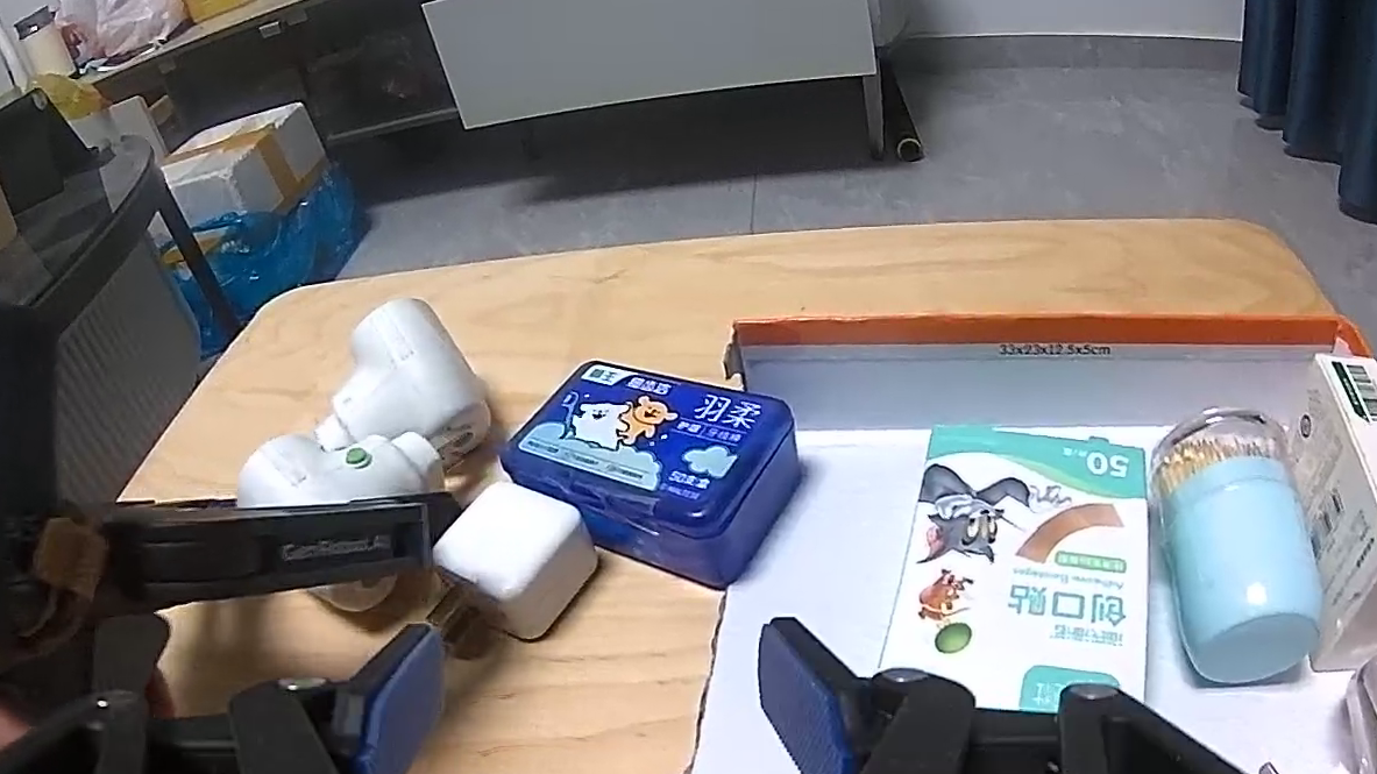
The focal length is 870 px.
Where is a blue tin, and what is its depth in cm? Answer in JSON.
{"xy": [679, 475], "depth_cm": 26.3}
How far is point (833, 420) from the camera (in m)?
0.296
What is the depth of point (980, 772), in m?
0.085
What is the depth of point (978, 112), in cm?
127.8
